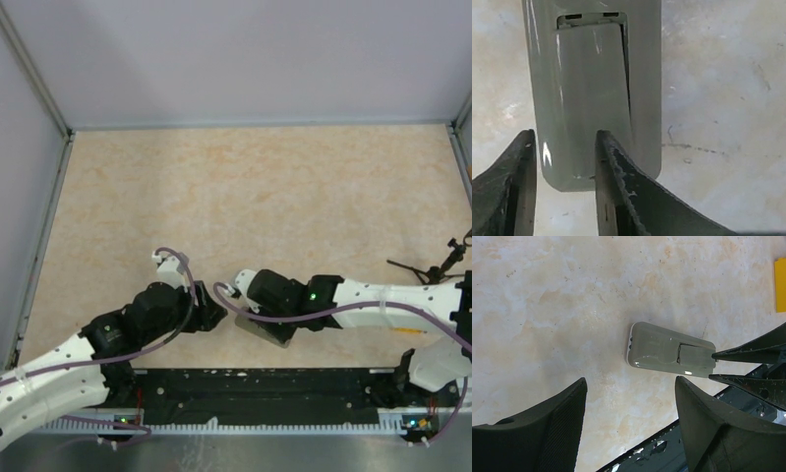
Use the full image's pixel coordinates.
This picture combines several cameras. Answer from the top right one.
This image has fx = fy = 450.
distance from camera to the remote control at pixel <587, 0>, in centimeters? The camera is 14.8 cm from the remote control at pixel <587, 0>.
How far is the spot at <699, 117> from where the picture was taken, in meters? Looks like 0.197 m.
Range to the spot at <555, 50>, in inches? It's roughly 6.0 in from the lens.
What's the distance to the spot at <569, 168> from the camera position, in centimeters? About 17.4 cm.
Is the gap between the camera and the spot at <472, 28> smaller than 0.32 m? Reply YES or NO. YES
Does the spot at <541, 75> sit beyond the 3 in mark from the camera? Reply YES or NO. YES
